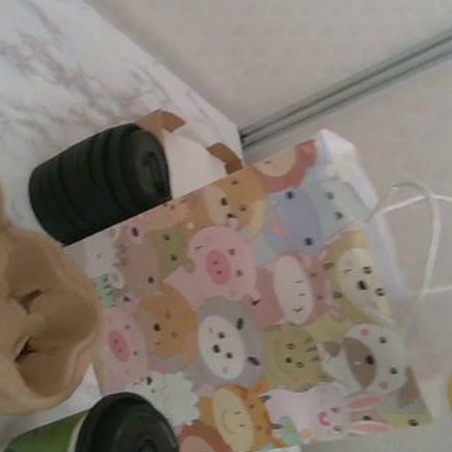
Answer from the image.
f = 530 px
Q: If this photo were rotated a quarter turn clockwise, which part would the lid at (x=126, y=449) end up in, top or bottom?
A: top
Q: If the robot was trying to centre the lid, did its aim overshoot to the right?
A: yes
